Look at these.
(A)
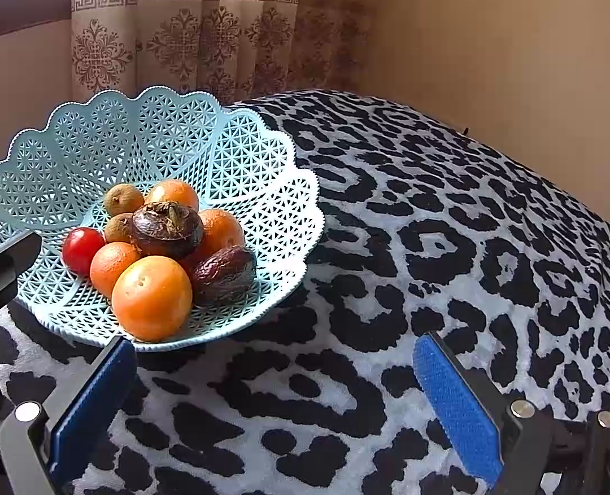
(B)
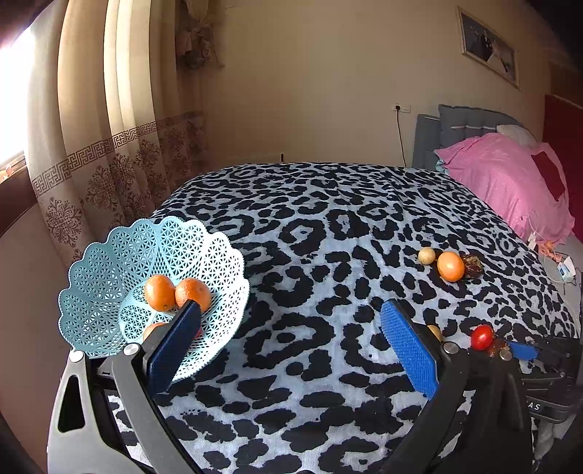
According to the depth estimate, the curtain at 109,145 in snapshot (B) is 0.482 m from the camera.
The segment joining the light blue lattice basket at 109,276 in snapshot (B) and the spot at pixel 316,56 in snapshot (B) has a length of 1.744 m.
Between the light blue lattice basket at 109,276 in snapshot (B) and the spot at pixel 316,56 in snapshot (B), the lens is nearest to the light blue lattice basket at 109,276 in snapshot (B).
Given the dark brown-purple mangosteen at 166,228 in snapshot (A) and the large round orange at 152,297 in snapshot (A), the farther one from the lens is the dark brown-purple mangosteen.
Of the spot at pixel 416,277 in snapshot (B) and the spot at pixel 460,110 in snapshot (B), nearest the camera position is the spot at pixel 416,277 in snapshot (B).
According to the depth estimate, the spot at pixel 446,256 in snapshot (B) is 0.245 m from the camera.
